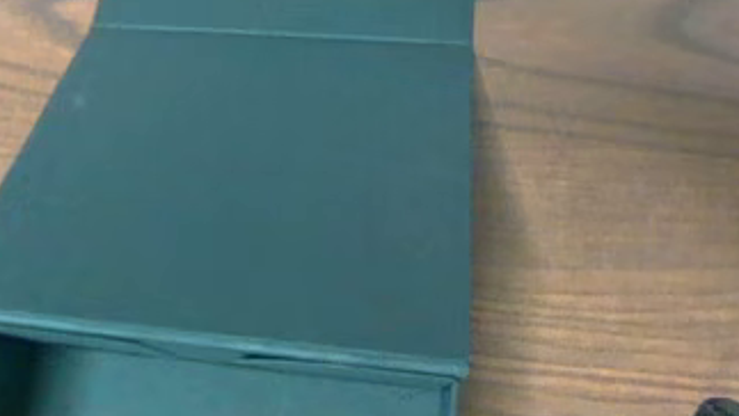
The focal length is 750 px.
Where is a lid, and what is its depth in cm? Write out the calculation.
Location: (255, 174)
Edges: (33, 133), (470, 146)
Apparent size = sqrt((470 - 33)^2 + (146 - 133)^2) = 437 px
Real size: about 20.2 cm
Depth = focal length * real size / apparent size = 750 * 20.2 / 437 = 34.7 cm
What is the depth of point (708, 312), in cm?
32.5
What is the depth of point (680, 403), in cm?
31.6
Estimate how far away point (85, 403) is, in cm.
34.3
